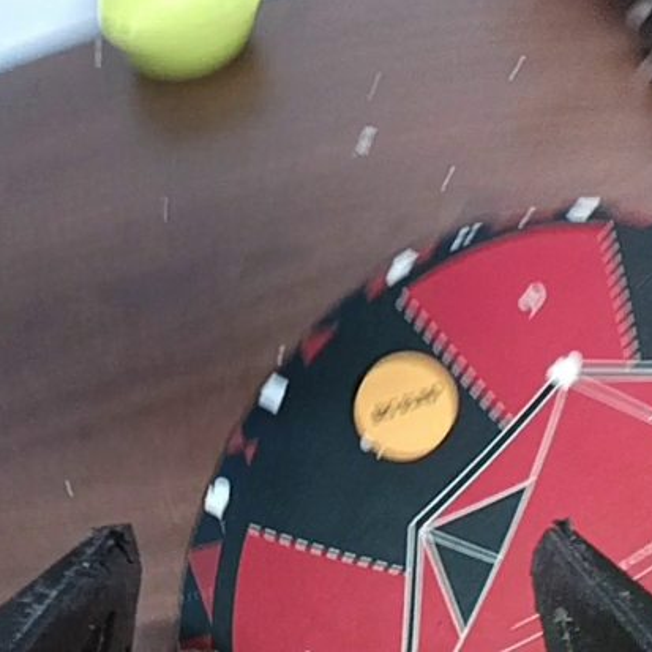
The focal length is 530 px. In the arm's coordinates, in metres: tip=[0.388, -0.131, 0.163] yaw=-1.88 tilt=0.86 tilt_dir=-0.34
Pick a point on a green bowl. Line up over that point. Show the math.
Green bowl: at (180, 11)
Where the gripper would land: (326, 532)
Offset right in the picture ≈ -0.110 m
Offset up in the picture ≈ 0.330 m
Picture right, in the arm's axes = (cos(yaw), sin(yaw)) = (cos(-1.88), sin(-1.88)) = (-0.304, -0.953)
Picture up, in the arm's axes = (-sin(yaw), cos(yaw)) = (0.953, -0.304)
Move = offset right × picture right + offset up × picture up = -0.110 × (-0.304, -0.953) + 0.330 × (0.953, -0.304) = (0.348, 0.005) m
Goal = tip + move = (0.388, -0.131) + (0.348, 0.005) = (0.736, -0.126) m
Distance to move = √(0.348² + 0.005²) = 0.348 m
Lined up before the move (within 0.02 m)? 0.348 ≥ 0.02, so no
